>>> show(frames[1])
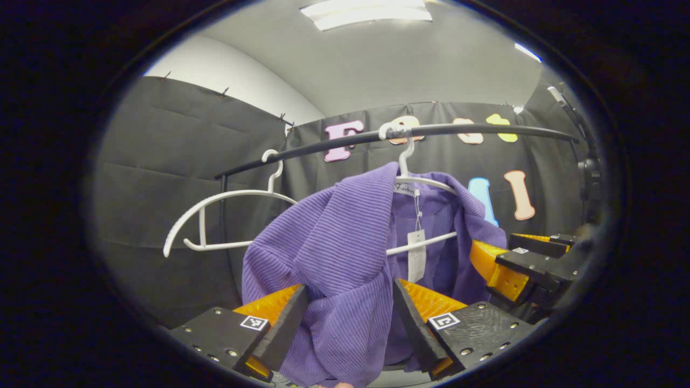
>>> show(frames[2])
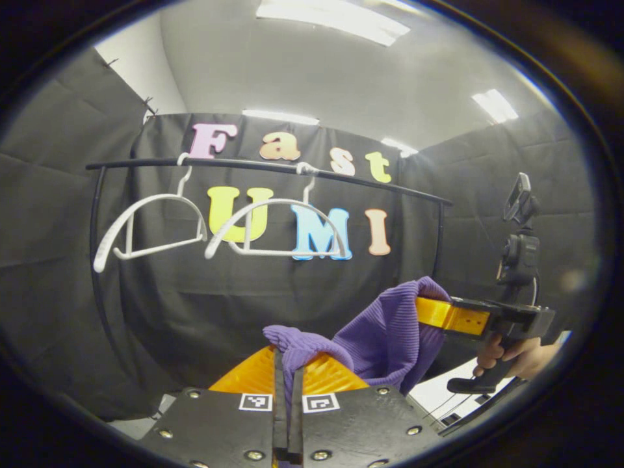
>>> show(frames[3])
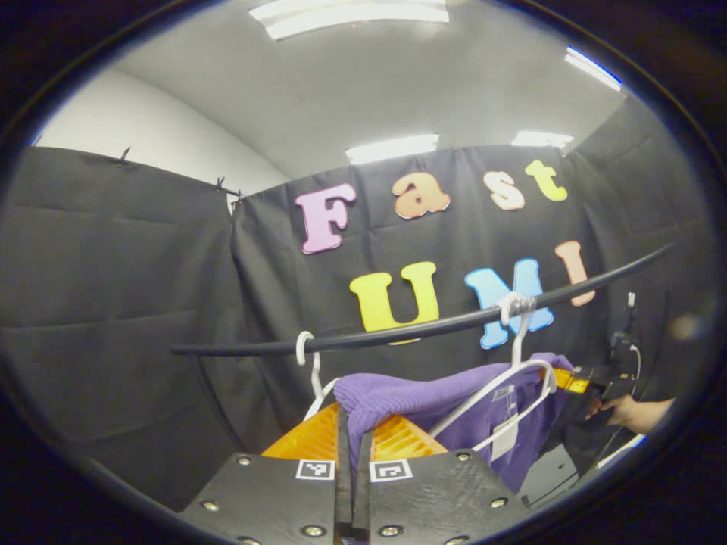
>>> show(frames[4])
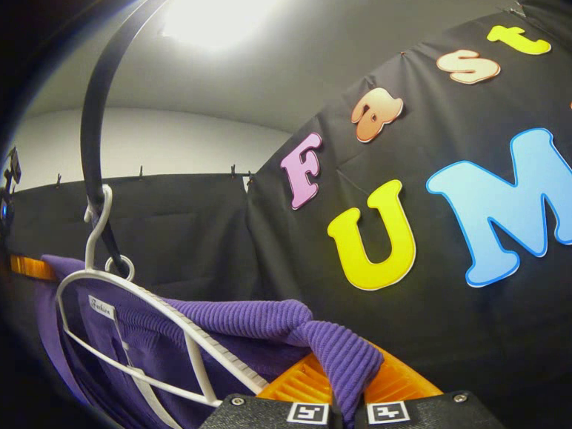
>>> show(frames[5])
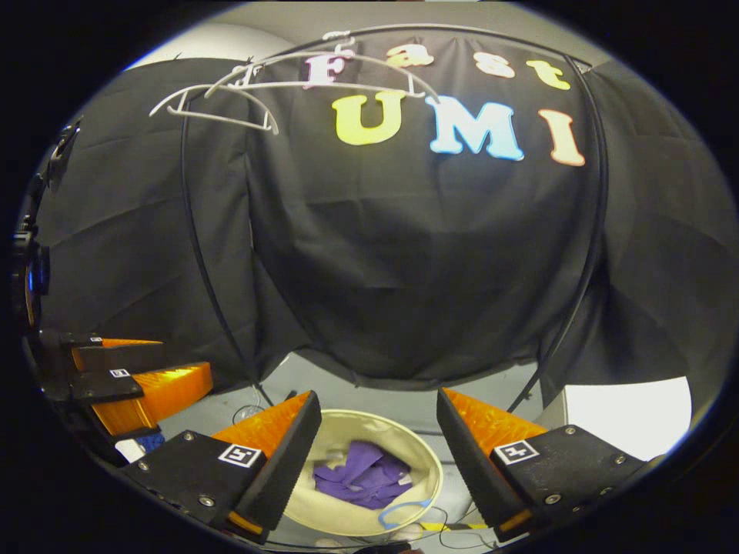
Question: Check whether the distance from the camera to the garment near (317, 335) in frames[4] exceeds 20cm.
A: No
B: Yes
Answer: A: No

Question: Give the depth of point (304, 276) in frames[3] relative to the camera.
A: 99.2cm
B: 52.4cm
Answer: A: 99.2cm

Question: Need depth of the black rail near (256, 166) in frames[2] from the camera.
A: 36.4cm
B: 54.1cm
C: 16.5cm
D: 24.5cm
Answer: A: 36.4cm

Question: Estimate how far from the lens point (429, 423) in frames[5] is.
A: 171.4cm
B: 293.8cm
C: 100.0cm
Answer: C: 100.0cm

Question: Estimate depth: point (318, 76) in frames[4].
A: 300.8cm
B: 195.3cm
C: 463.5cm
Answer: B: 195.3cm

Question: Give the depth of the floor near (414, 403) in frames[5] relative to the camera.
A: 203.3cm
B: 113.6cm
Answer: B: 113.6cm

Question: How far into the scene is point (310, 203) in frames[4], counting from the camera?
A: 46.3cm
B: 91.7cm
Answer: B: 91.7cm

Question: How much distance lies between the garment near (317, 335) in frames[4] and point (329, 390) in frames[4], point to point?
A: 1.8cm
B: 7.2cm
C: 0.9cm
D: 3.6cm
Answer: D: 3.6cm

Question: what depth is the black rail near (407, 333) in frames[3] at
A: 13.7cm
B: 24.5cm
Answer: B: 24.5cm

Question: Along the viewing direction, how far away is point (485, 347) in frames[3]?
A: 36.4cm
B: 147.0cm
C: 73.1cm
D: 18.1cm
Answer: C: 73.1cm

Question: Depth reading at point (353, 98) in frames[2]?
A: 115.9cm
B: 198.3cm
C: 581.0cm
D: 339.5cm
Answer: B: 198.3cm

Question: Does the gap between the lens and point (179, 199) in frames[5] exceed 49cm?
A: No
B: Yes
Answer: B: Yes

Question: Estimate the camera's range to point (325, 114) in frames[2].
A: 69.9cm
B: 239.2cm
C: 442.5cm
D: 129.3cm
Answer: B: 239.2cm

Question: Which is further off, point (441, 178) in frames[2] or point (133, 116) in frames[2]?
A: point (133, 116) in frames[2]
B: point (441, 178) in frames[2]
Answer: B: point (441, 178) in frames[2]

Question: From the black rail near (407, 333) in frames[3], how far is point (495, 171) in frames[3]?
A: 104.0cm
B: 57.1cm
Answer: A: 104.0cm

